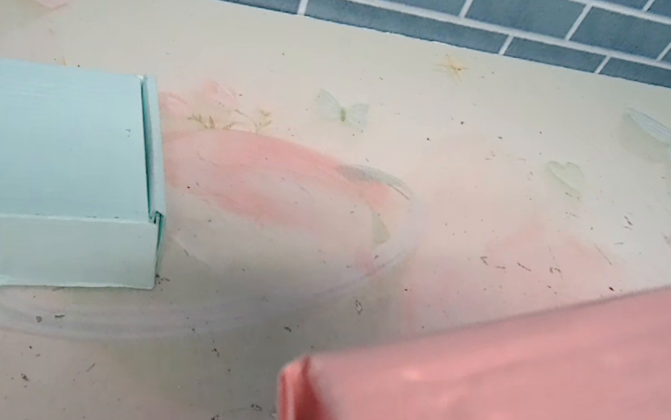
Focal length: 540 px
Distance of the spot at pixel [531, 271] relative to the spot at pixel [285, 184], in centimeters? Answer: About 18.0 cm apart.
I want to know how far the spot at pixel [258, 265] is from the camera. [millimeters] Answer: Roughly 311 mm.
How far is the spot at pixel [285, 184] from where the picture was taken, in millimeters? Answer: I'd estimate 363 mm.
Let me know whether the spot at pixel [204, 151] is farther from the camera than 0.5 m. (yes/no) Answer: No.
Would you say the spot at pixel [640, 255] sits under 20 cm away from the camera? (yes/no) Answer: No.
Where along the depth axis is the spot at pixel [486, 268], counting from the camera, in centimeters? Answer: Looks like 37.4 cm.
